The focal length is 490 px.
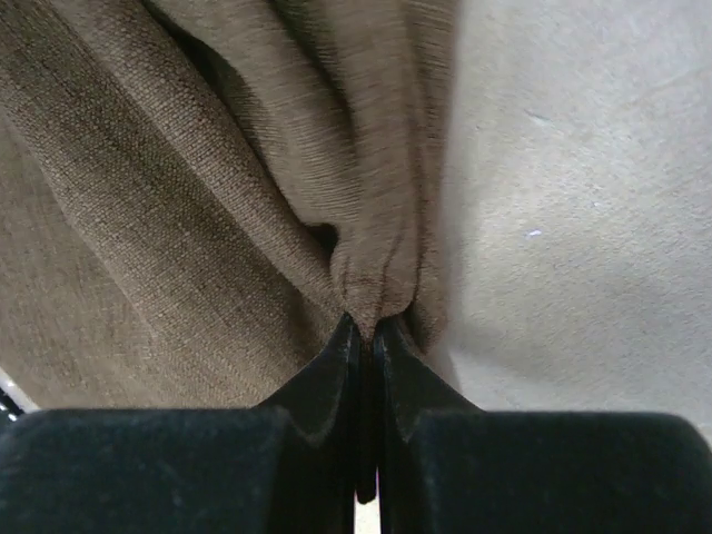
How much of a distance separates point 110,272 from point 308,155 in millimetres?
84

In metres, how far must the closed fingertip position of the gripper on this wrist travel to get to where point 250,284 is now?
0.038

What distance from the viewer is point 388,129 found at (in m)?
0.118

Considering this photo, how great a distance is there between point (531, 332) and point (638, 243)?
1.43 inches

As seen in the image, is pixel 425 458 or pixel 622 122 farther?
pixel 622 122

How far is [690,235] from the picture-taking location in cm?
10.7

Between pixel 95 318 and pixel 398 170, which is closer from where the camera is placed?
pixel 398 170

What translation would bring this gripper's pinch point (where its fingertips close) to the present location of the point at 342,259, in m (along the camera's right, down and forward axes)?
(-0.007, -0.020, -0.016)

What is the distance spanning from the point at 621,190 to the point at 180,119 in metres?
0.112

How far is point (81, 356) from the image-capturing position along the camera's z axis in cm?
19.3

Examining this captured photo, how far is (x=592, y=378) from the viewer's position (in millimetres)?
130

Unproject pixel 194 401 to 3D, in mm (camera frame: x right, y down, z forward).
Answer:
(-58, 49, 176)

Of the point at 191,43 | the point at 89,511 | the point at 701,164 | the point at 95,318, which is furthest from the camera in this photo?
the point at 95,318

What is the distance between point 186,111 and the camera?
0.424ft

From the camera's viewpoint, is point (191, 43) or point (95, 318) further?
point (95, 318)

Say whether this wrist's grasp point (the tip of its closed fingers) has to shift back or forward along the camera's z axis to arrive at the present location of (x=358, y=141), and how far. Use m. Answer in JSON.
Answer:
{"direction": "back", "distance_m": 0.028}

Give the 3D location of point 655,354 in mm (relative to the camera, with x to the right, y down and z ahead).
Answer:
(77, 22, 121)

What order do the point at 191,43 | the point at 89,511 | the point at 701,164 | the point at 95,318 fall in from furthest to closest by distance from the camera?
1. the point at 95,318
2. the point at 191,43
3. the point at 701,164
4. the point at 89,511

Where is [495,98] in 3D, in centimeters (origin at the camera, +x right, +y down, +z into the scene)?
(3.3, -4.0, 11.4)

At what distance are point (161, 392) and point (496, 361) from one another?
123mm

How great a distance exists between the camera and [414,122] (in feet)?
0.389

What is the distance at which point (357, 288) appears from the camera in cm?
13.3

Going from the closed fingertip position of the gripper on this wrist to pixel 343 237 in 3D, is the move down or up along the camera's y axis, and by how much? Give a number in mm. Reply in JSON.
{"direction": "up", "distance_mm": 26}

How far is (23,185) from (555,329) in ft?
0.607

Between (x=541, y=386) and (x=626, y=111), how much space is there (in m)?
0.077

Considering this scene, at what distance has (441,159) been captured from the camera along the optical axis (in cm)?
12.4

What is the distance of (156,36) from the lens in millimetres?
126
